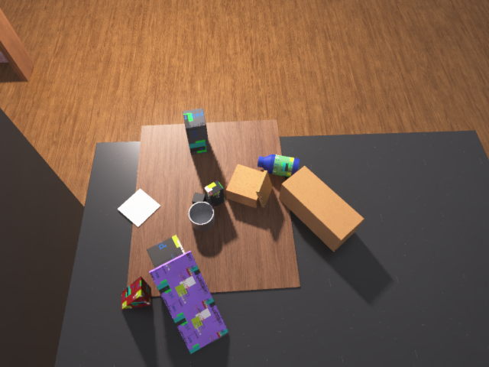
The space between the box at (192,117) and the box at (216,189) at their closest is 142 mm.
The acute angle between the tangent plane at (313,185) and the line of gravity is 90 degrees.
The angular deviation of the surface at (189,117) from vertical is 90 degrees.
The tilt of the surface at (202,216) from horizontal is 0 degrees.
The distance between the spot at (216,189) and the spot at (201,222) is 100 mm.
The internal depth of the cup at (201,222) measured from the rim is 44 mm.
